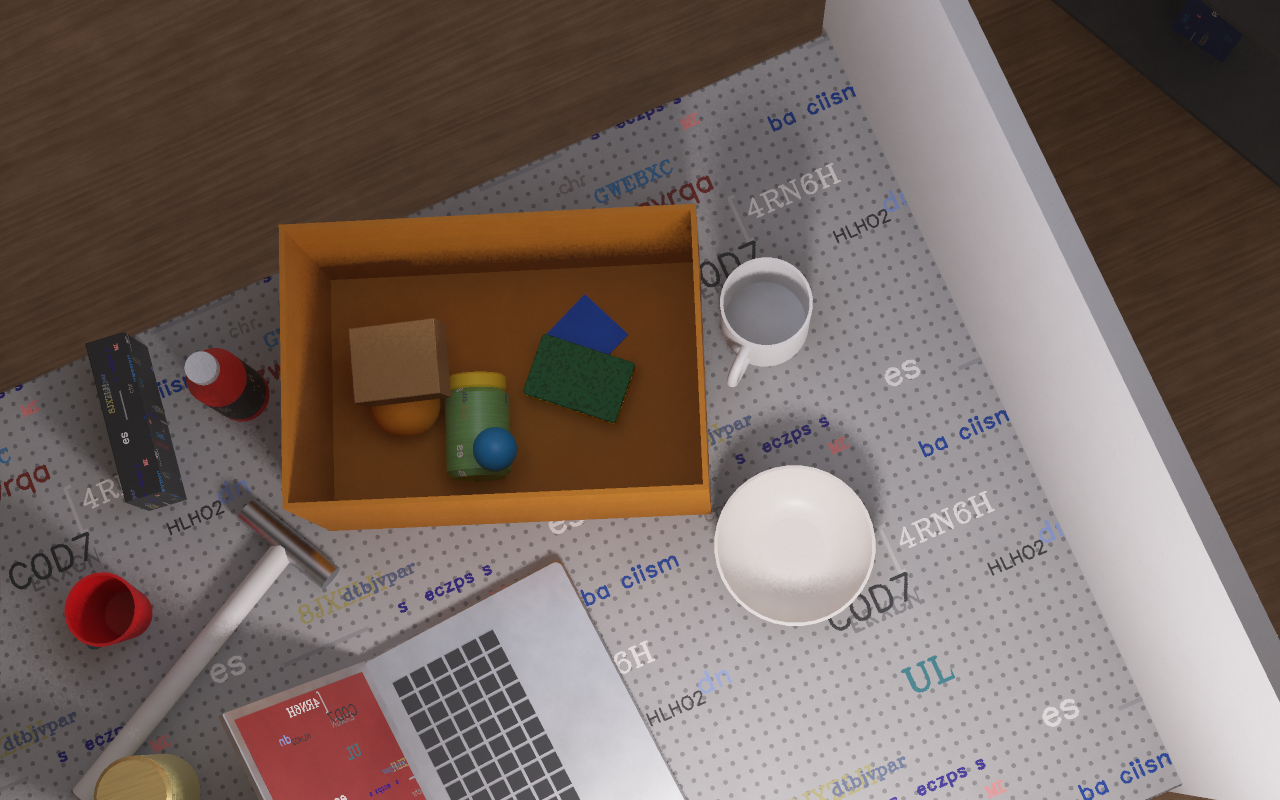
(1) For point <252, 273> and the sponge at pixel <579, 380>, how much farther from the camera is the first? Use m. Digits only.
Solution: 0.74
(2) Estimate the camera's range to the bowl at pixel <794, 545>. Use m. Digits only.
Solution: 2.01
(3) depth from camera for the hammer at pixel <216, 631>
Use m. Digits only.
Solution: 2.00
